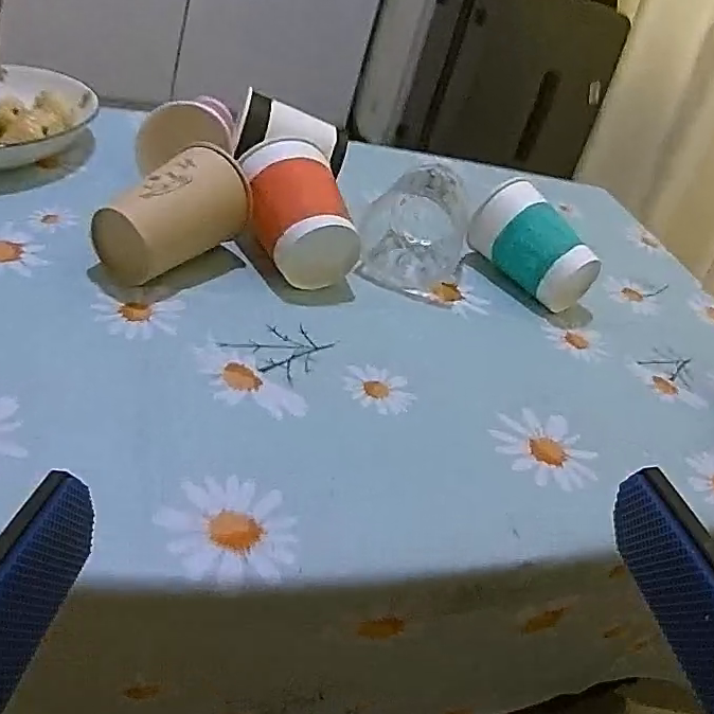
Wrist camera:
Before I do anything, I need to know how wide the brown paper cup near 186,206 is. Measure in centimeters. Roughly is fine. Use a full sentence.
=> A grasp on the brown paper cup near 186,206 requires a jaw opening of about 6 cm.
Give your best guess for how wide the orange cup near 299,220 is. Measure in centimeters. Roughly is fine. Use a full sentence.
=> Side to side, the width of the orange cup near 299,220 is about 6 cm.
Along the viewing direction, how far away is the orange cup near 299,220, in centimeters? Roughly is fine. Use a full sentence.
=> From the viewpoint of this photo, the orange cup near 299,220 is 40 cm away.
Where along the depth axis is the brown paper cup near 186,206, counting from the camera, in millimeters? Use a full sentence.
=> The distance from the camera to the brown paper cup near 186,206 is 378 mm.
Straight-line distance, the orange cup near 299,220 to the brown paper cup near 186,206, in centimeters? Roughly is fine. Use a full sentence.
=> The 3D distance between the orange cup near 299,220 and the brown paper cup near 186,206 comes to 7 cm.
